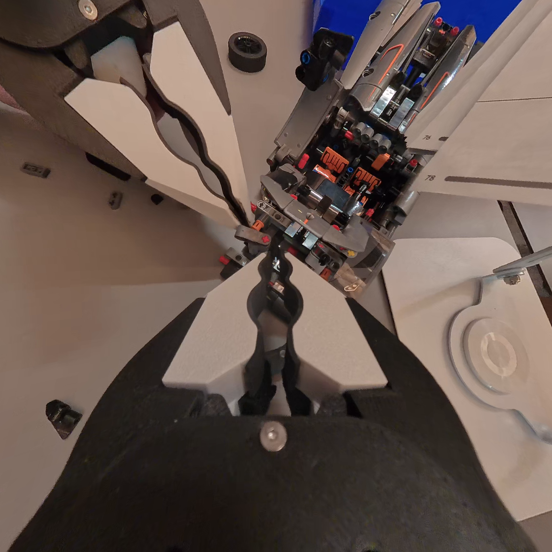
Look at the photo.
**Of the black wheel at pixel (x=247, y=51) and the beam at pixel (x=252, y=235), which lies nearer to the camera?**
beam

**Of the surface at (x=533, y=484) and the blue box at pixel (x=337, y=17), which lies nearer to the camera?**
surface at (x=533, y=484)

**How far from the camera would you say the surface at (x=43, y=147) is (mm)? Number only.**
194

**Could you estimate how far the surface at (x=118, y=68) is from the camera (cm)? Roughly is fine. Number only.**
11

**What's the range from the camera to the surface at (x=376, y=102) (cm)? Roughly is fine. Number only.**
18

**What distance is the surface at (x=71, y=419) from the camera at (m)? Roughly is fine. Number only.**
0.14

